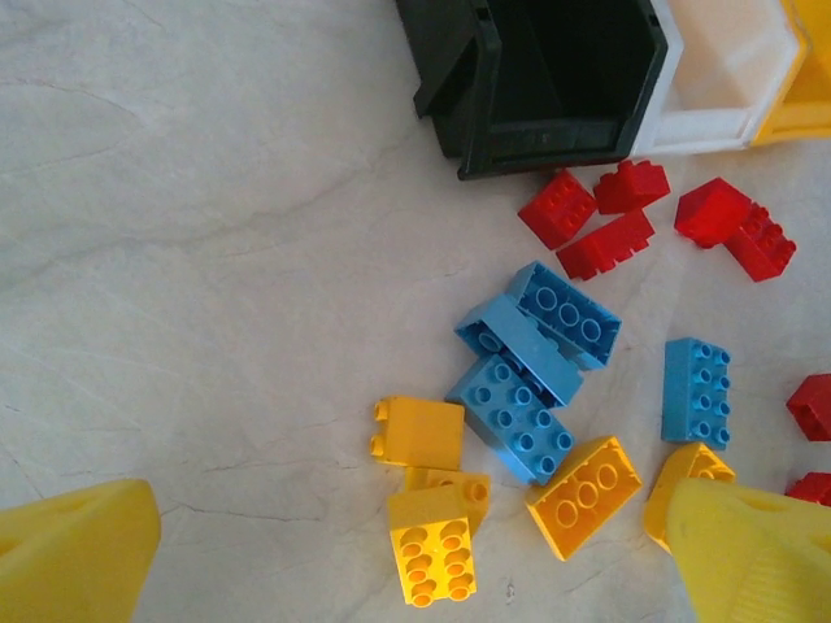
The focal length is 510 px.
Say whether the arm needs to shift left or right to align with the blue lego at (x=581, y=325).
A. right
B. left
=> A.
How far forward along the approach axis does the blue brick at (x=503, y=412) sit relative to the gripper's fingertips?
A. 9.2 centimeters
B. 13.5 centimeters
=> B.
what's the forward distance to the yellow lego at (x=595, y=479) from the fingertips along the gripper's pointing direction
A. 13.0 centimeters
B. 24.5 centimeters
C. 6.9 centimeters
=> A.
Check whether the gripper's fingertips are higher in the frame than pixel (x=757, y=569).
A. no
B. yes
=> B.
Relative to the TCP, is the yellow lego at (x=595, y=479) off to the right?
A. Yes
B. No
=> A.
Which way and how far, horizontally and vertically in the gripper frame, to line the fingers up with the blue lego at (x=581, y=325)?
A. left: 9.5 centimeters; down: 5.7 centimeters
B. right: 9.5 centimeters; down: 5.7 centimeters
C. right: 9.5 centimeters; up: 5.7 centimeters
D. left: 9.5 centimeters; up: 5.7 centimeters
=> B.
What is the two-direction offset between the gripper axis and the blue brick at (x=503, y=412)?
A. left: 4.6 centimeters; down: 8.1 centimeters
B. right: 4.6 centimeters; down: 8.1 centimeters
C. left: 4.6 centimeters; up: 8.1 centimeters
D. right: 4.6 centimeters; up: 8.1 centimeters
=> B.
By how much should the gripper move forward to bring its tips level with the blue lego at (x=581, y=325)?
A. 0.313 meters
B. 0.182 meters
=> B.
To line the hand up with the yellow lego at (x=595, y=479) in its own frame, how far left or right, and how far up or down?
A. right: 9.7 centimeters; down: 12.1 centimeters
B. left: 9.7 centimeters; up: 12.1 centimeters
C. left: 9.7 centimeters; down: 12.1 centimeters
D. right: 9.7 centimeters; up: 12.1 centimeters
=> A.
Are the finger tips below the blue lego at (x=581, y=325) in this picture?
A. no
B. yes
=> B.
